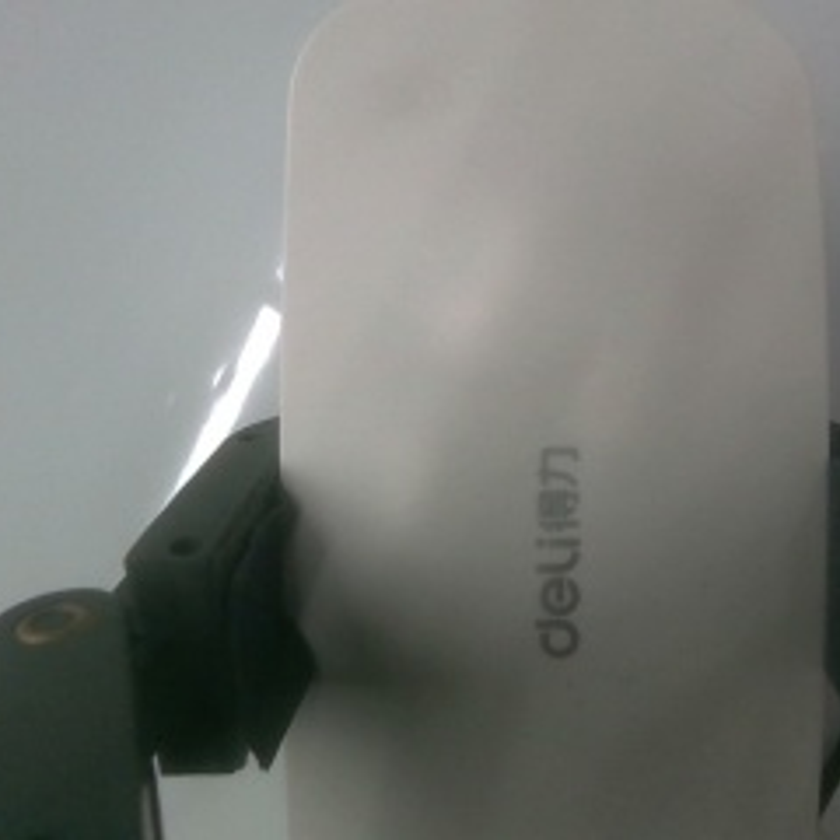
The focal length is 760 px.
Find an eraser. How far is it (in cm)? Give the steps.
Location: (551, 421)
Opposite edges: (281, 420), (827, 420)
Span in pixels = 827 - 281 = 546 px
True span ≈ 5.9 cm
Depth = focal length * true span / span in pixels = 760 * 5.9 / 546 = 8.2 cm
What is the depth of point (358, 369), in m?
0.08
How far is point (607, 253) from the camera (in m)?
0.08
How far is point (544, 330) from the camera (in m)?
0.08
